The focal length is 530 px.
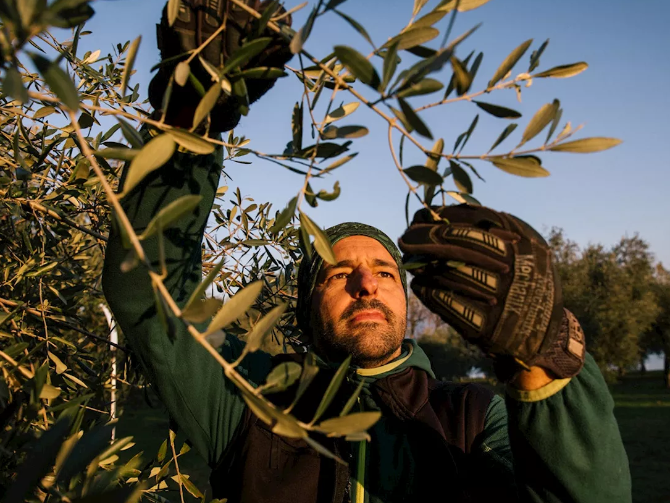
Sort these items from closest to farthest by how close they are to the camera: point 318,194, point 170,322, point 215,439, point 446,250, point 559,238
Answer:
point 170,322
point 318,194
point 446,250
point 215,439
point 559,238

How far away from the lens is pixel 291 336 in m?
3.67

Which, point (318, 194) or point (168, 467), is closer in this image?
point (318, 194)

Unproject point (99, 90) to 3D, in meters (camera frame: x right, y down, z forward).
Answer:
(-1.09, -0.75, 2.53)

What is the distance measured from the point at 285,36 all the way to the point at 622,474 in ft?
5.04

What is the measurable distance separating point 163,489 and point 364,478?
0.82 metres

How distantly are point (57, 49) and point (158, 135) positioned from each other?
130cm

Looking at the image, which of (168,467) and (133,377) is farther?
(133,377)

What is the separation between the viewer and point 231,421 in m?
2.51

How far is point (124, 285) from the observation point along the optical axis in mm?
2053

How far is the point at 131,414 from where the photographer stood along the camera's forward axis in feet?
67.5

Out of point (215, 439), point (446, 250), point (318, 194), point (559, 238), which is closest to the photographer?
point (318, 194)

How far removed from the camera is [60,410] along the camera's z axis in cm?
153

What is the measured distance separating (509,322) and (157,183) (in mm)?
1327

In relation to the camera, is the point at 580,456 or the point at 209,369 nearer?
the point at 580,456

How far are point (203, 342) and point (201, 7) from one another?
3.05ft

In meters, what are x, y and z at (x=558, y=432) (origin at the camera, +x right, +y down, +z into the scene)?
(0.65, 0.52, 1.52)

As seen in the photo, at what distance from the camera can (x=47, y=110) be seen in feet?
6.85

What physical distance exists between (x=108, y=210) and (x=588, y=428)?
224 centimetres

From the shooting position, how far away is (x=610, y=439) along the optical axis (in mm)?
1546

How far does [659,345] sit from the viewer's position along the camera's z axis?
35.3 meters

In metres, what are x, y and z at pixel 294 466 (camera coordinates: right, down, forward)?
(-0.17, 0.93, 2.31)

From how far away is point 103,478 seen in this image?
1263mm
